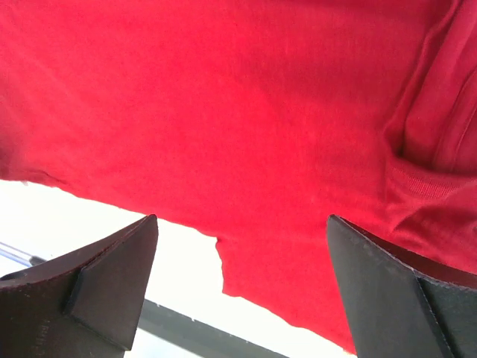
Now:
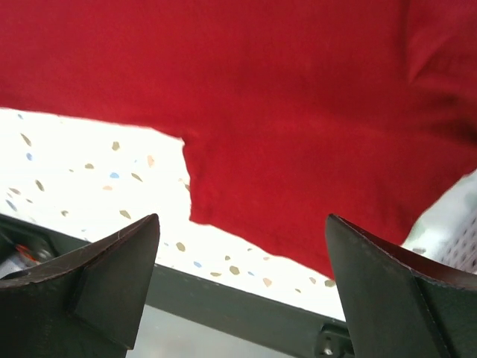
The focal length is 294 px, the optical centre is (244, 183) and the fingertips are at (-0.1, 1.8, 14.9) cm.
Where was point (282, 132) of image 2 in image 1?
[294, 241]
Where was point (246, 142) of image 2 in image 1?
[267, 244]
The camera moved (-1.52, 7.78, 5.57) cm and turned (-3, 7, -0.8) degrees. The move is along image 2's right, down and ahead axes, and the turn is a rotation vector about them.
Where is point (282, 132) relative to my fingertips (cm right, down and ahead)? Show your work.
In image 1: (294, 241)
Lens distortion: small
Corrected for the turn = (294, 241) rotated by (3, -7, 0.8) degrees = (257, 225)
Shift in y = 225 − 132 = 93 px
Pixels from centre = 225 − 183 = 42 px
Depth = (focal length × move down − pixels from centre × move ahead) ÷ shift = (294 × 7.78 − 42 × 5.57) ÷ 93 = (2287.32 − 233.94) ÷ 93 = 2053.38 ÷ 93 = 22.1 cm
Right of the camera = (x − centre x) × depth ÷ focal length = (282 − 244) × 22.1 ÷ 294 = 2.9 cm
Down from the camera = (y − centre y) × depth ÷ focal length = (132 − 183) × 22.1 ÷ 294 = -3.8 cm
Offset = (right, down, depth) − fingertips = (2.9, -3.8, 22.1) − (-0.1, 1.8, 14.9) = (3.0, -5.6, 7.2) cm
Between the fingers? no
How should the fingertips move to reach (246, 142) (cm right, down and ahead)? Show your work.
In image 1: (267, 244)
Lens distortion: small
Corrected for the turn = (267, 244) rotated by (3, -7, 0.8) degrees = (230, 228)
Shift in y = 228 − 142 = 86 px
Pixels from centre = 228 − 183 = 45 px
Depth = (focal length × move down − pixels from centre × move ahead) ÷ shift = (294 × 7.78 − 45 × 5.57) ÷ 86 = (2287.32 − 250.65) ÷ 86 = 2036.67 ÷ 86 = 23.7 cm
Right of the camera = (x − centre x) × depth ÷ focal length = (246 − 244) × 23.7 ÷ 294 = 0.2 cm
Down from the camera = (y − centre y) × depth ÷ focal length = (142 − 183) × 23.7 ÷ 294 = -3.3 cm
Offset = (right, down, depth) − fingertips = (0.2, -3.3, 23.7) − (-0.1, 1.8, 14.9) = (0.3, -5.1, 8.8) cm
Between the fingers? no
